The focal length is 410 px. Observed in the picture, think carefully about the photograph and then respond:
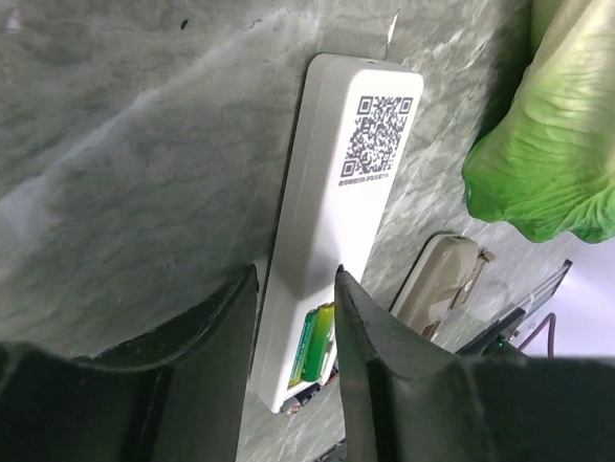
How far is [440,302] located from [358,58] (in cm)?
17.2

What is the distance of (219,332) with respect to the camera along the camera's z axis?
9.0 centimetres

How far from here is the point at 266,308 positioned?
0.163m

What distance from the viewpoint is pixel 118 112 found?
95mm

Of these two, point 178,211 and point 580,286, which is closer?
point 178,211

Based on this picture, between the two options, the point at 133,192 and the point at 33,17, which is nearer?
the point at 33,17

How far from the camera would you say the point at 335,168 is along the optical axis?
0.123 meters

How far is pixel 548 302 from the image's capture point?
747mm

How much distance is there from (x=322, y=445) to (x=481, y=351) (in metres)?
0.277

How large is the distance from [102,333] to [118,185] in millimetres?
49

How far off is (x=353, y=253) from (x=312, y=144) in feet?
0.159

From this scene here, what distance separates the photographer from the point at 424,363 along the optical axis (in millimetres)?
69

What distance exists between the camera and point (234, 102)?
11.3 centimetres

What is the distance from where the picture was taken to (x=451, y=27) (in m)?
0.159

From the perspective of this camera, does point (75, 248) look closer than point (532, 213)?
Yes

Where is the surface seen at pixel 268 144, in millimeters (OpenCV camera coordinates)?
(-12, -27, 129)

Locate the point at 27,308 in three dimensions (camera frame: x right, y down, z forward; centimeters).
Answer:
(-7.2, 2.0, 10.5)
